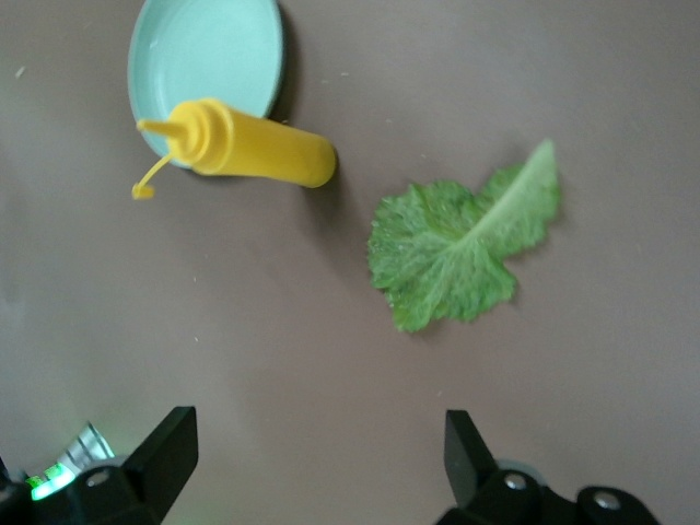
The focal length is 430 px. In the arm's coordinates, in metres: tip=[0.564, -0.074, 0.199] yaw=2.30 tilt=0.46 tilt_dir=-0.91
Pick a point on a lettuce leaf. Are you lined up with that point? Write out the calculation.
Lettuce leaf: pixel (441, 240)
Going straight down, the gripper lands at: (447, 318)
Offset right in the picture ≈ -0.001 m
Offset up in the picture ≈ 0.063 m
Picture right, in the arm's axes = (cos(yaw), sin(yaw)) = (cos(2.30), sin(2.30)) = (-0.666, 0.746)
Picture up, in the arm's axes = (-sin(yaw), cos(yaw)) = (-0.746, -0.666)
Move = offset right × picture right + offset up × picture up = -0.001 × (-0.666, 0.746) + 0.063 × (-0.746, -0.666) = (-0.046, -0.043) m
Target = tip + move = (0.564, -0.074) + (-0.046, -0.043) = (0.518, -0.117) m
Length of the move = √((-0.046)² + (-0.043)²) = 0.063 m
Lined up (within 0.02 m)? 0.063 ≥ 0.02, so no
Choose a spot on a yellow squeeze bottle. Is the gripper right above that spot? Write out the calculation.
Yellow squeeze bottle: pixel (214, 139)
Going straight down, the gripper lands at: (447, 318)
Offset right in the picture ≈ -0.106 m
Offset up in the picture ≈ 0.126 m
Picture right, in the arm's axes = (cos(yaw), sin(yaw)) = (cos(2.30), sin(2.30)) = (-0.666, 0.746)
Picture up, in the arm's axes = (-sin(yaw), cos(yaw)) = (-0.746, -0.666)
Move = offset right × picture right + offset up × picture up = -0.106 × (-0.666, 0.746) + 0.126 × (-0.746, -0.666) = (-0.023, -0.163) m
Target = tip + move = (0.564, -0.074) + (-0.023, -0.163) = (0.541, -0.237) m
Length of the move = √((-0.023)² + (-0.163)²) = 0.165 m
Lined up (within 0.02 m)? 0.165 ≥ 0.02, so no
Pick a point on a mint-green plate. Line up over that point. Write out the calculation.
Mint-green plate: pixel (195, 49)
Going straight down, the gripper lands at: (447, 318)
Offset right in the picture ≈ -0.262 m
Offset up in the picture ≈ 0.259 m
Picture right, in the arm's axes = (cos(yaw), sin(yaw)) = (cos(2.30), sin(2.30)) = (-0.666, 0.746)
Picture up, in the arm's axes = (-sin(yaw), cos(yaw)) = (-0.746, -0.666)
Move = offset right × picture right + offset up × picture up = -0.262 × (-0.666, 0.746) + 0.259 × (-0.746, -0.666) = (-0.019, -0.368) m
Target = tip + move = (0.564, -0.074) + (-0.019, -0.368) = (0.545, -0.442) m
Length of the move = √((-0.019)² + (-0.368)²) = 0.368 m
Lined up before moving (within 0.02 m)? 0.368 ≥ 0.02, so no
